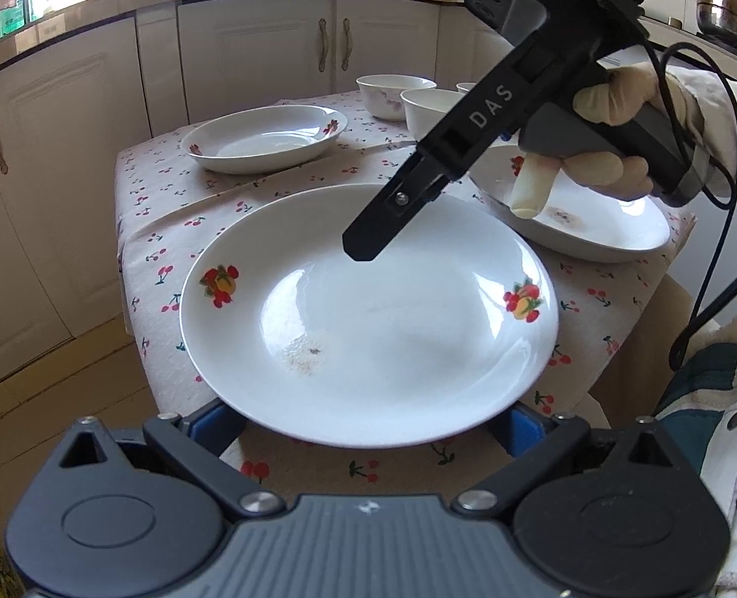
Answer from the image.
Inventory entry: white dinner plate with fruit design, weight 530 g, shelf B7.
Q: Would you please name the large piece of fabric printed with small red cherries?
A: A tablecloth
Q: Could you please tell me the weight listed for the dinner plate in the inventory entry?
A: 530 g
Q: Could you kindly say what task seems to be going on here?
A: Someone seems to be handling dishes, some of them soiled, with hand-held grippers.
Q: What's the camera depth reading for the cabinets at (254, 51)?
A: About 654 millimetres
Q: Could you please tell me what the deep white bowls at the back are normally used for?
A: They are normally used for holding and serving food such as soup or rice.
